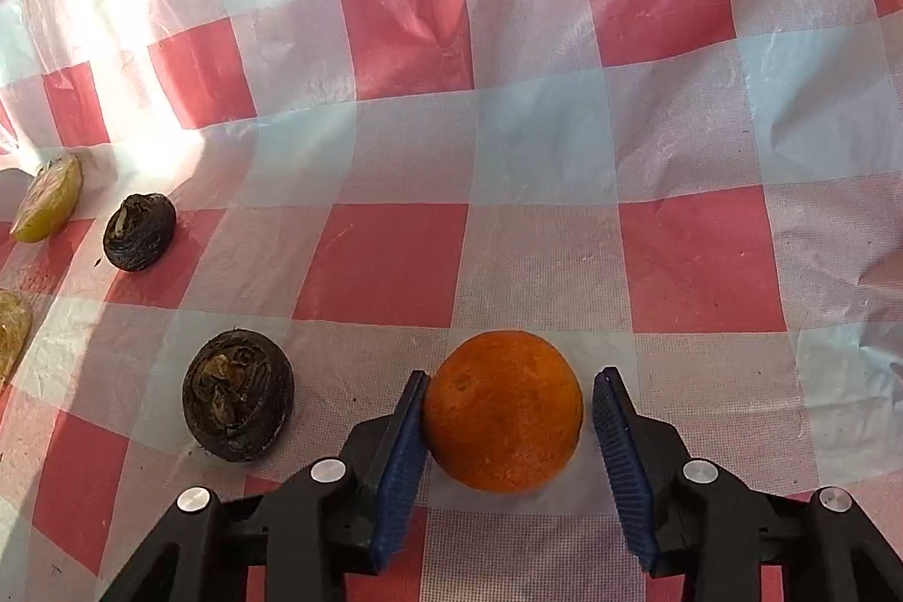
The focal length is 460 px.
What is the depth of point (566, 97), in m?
0.175
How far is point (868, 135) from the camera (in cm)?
11.3
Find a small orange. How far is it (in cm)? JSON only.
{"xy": [504, 401], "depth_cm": 9.6}
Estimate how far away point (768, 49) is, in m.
0.132
